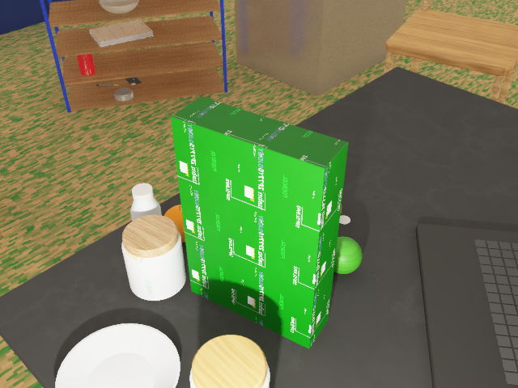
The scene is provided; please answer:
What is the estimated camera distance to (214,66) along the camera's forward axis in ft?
8.44

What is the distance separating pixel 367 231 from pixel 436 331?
22.2 cm

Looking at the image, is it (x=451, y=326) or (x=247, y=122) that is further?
(x=451, y=326)

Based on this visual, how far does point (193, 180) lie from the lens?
68.0 cm

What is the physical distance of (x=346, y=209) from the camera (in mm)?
971

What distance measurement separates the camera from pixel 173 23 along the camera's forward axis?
2644 mm

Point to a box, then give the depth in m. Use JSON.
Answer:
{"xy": [260, 214], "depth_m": 0.648}

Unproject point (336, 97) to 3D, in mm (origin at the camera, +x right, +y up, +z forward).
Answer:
(365, 457, 2621)

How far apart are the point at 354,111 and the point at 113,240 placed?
61.3 centimetres

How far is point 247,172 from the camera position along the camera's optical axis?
62.1 centimetres

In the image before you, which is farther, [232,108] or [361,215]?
[361,215]

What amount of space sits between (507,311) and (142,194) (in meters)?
0.55

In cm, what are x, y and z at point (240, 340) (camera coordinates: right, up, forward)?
(-2.0, -16.4, 61.9)

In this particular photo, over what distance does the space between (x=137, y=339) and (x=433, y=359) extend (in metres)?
0.39

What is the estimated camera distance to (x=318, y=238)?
0.62 m

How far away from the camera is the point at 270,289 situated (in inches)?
28.23

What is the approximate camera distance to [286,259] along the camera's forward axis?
0.67 m

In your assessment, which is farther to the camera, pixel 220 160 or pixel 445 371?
pixel 445 371
